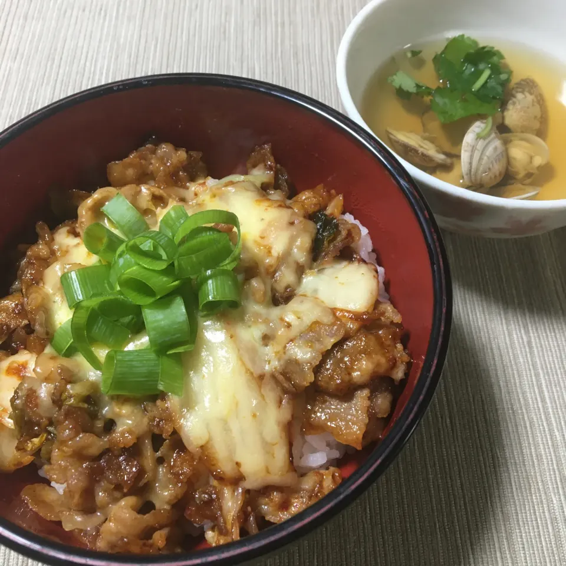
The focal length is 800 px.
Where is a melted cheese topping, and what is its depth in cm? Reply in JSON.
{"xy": [246, 336], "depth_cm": 24.1}
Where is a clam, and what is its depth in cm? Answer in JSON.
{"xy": [483, 156], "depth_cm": 30.8}
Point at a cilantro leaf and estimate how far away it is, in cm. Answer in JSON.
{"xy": [461, 81], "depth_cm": 34.1}
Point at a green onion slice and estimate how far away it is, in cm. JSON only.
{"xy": [141, 373], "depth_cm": 23.4}
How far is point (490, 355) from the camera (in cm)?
29.8
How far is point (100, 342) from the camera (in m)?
0.242
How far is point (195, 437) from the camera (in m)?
0.231
